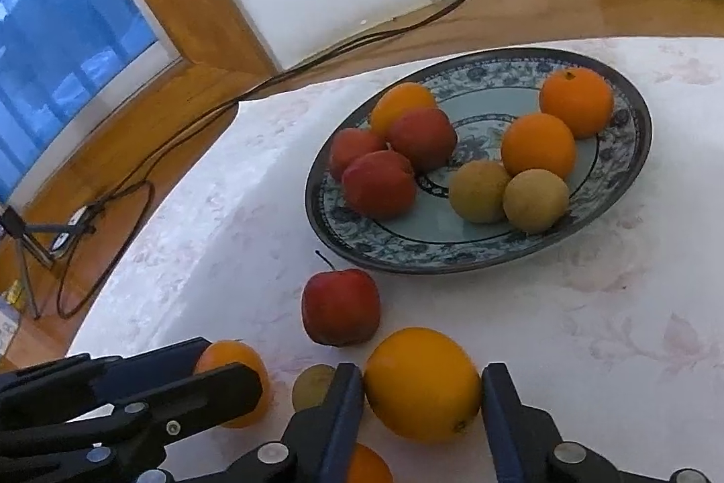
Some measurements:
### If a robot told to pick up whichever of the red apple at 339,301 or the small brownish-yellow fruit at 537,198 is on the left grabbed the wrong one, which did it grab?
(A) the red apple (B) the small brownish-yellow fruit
(B)

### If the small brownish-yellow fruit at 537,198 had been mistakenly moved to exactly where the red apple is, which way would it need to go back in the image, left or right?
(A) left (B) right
(B)

